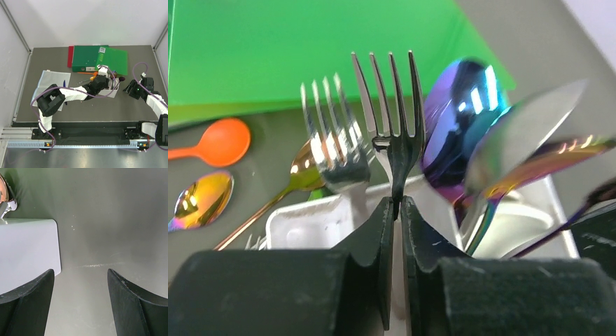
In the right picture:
The TCP must translate sideways to align with the dark fork located at (406, 149), by 0.4 centimeters right.
The TCP must translate sideways to align with the orange spoon located at (217, 142), by 15.1 centimeters left.
The camera depth at the orange spoon located at (217, 142) is 22.7 centimeters.
The approach-axis offset between the TCP and the white bin located at (308, 220) is 0.7 centimeters.
The white bin located at (308, 220) is positioned to the gripper's left.
